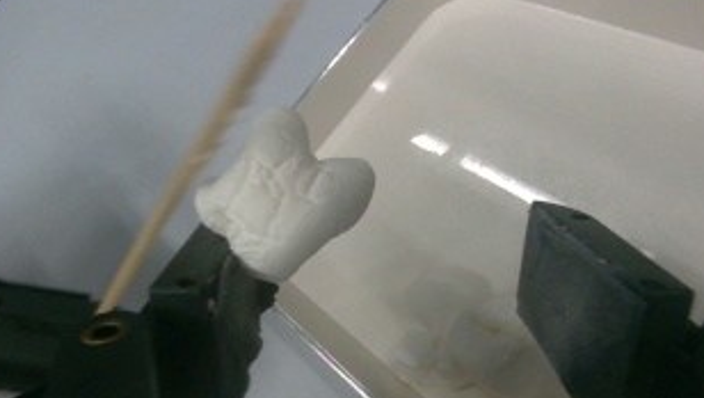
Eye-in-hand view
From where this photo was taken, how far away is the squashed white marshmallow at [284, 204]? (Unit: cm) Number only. 8.2
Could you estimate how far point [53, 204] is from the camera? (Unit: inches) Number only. 9.5
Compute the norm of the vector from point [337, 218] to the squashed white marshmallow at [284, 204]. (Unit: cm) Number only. 1.0
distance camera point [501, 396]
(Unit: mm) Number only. 131
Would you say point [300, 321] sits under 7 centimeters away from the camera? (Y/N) N
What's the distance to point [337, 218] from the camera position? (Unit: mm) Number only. 86
